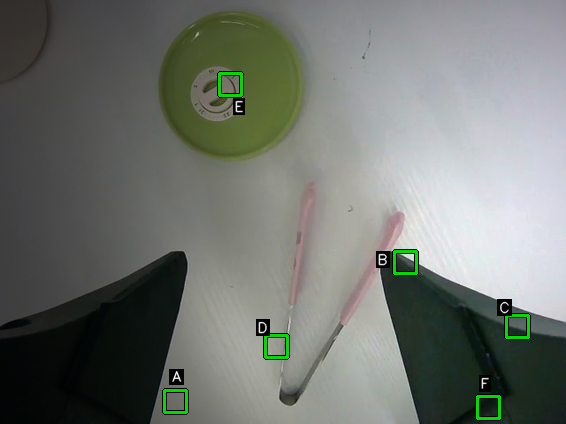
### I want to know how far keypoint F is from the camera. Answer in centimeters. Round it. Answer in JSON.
{"answer_cm": 7}

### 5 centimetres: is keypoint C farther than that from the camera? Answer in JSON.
{"answer": true}

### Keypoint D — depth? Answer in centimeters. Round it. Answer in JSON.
{"answer_cm": 29}

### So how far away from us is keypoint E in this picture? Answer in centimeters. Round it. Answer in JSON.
{"answer_cm": 27}

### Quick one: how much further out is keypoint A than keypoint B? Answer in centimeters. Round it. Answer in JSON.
{"answer_cm": 17}

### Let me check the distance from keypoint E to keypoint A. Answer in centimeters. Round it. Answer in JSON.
{"answer_cm": 27}

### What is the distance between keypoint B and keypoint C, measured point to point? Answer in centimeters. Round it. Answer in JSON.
{"answer_cm": 6}

